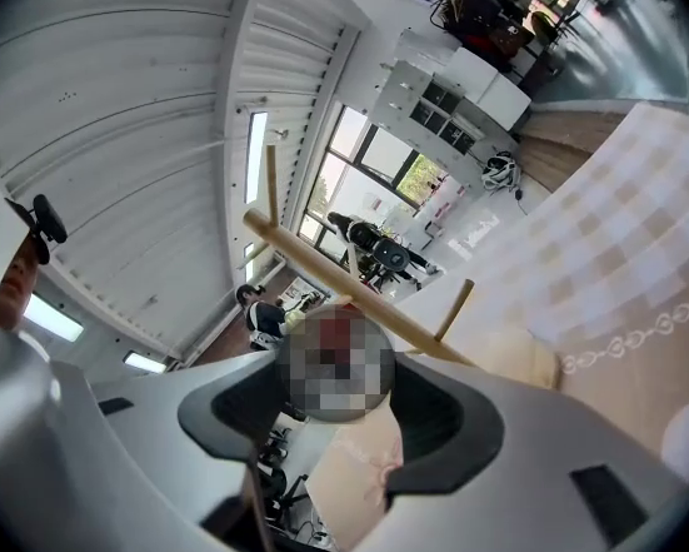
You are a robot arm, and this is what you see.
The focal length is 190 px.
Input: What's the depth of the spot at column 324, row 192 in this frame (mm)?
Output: Somewhere near 4015 millimetres.
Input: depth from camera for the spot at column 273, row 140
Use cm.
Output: Depth: 237.0 centimetres.
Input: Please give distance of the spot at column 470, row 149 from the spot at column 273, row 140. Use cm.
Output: 277.0 centimetres
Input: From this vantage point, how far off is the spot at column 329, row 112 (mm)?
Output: That's 2560 millimetres.
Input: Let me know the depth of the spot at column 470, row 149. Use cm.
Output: Somewhere near 183.0 centimetres.
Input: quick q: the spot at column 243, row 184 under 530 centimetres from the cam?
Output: yes
